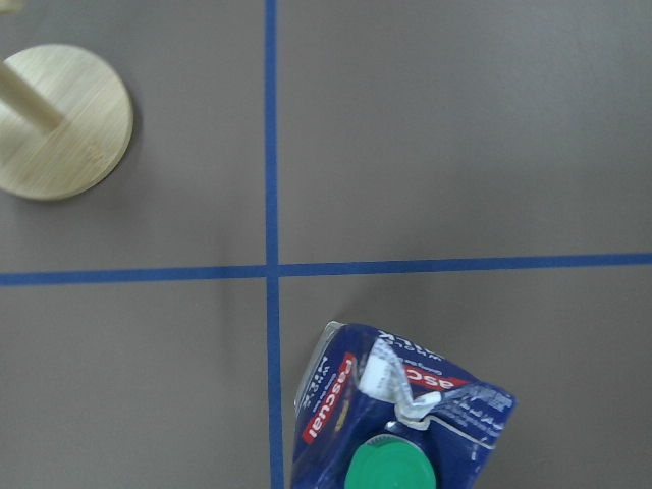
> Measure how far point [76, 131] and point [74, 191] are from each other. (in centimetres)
4.8 centimetres
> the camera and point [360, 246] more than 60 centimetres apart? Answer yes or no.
no
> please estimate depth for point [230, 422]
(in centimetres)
36.3 centimetres
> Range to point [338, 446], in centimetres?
18.0 centimetres
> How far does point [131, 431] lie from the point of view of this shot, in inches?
14.1 inches
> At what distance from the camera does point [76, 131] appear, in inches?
14.8 inches
